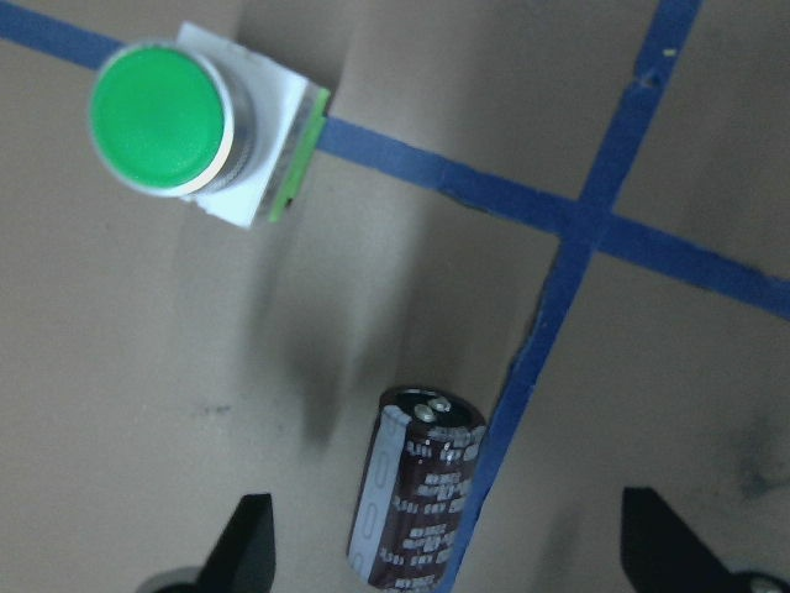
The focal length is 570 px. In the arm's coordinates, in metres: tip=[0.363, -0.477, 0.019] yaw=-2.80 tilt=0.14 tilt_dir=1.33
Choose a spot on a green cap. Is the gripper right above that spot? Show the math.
Green cap: pixel (157, 114)
Going straight down, the gripper lands at: (442, 503)
Offset right in the image: about -0.052 m
Offset up in the image: about 0.102 m
Image right, in the arm's axes = (cos(yaw), sin(yaw)) = (cos(-2.80), sin(-2.80)) = (-0.942, -0.335)
Image up, in the arm's axes = (-sin(yaw), cos(yaw)) = (0.335, -0.942)
Move = offset right * image right + offset up * image up = -0.052 * (-0.942, -0.335) + 0.102 * (0.335, -0.942) = (0.083, -0.079) m
New position = tip + move = (0.363, -0.477) + (0.083, -0.079) = (0.446, -0.556) m
Distance to move = sqrt(0.083^2 + (-0.079)^2) = 0.115 m
Lined up (within 0.02 m)? 0.115 >= 0.02, so no
